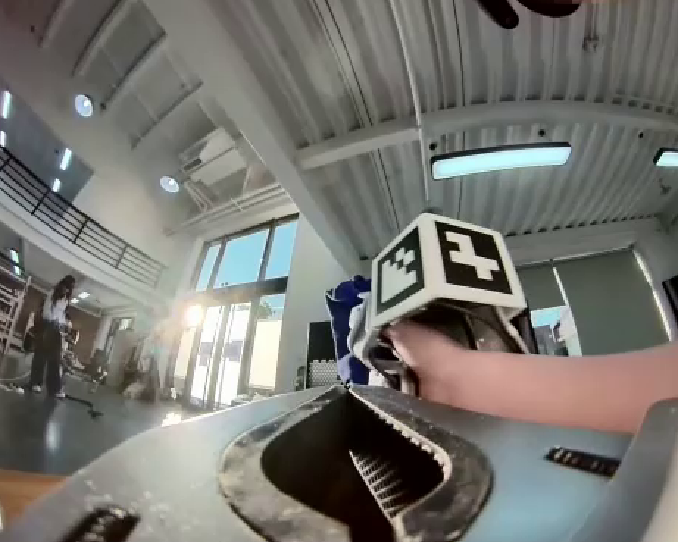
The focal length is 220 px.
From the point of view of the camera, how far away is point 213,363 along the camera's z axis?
13.311ft

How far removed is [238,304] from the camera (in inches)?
179.61

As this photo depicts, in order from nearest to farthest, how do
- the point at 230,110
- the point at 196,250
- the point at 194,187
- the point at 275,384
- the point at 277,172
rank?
the point at 230,110
the point at 277,172
the point at 275,384
the point at 194,187
the point at 196,250

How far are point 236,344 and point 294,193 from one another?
11.327ft

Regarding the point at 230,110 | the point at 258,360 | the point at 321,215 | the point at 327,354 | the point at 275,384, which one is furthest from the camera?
the point at 258,360

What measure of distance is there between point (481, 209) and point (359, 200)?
4.826 ft

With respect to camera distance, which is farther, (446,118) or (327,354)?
(446,118)

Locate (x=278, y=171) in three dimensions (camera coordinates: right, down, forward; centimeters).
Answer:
(-49.8, -82.6, 173.1)

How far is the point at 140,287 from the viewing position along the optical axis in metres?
5.02

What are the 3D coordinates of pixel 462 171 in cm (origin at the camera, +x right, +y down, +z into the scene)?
(95.5, -78.9, 152.2)

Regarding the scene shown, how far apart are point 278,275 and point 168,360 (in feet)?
11.91

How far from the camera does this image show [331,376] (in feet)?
1.15

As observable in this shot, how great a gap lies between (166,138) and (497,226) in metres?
7.30

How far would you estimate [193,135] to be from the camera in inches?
176.24

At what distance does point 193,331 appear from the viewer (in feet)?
15.67

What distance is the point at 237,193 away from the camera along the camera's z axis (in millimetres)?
5535

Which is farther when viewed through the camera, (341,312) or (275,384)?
(275,384)

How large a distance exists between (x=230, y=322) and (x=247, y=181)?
11.099ft

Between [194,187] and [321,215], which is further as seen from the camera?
[194,187]

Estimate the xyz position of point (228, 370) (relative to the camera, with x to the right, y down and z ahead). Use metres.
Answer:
(-2.149, 1.924, 3.855)

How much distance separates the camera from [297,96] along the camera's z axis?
1421 mm

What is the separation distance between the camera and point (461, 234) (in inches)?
5.27

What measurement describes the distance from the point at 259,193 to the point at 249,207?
0.58 meters
